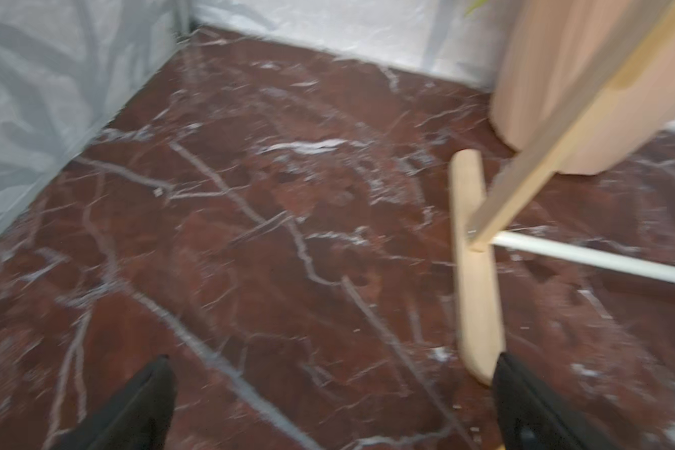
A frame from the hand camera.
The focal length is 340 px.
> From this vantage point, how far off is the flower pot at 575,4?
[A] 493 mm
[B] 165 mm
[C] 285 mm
[C]
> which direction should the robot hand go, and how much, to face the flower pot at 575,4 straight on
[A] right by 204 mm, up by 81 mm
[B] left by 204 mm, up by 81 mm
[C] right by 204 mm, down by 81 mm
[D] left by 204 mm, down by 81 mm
[A]
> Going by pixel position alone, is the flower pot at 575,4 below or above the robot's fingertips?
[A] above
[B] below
[A]
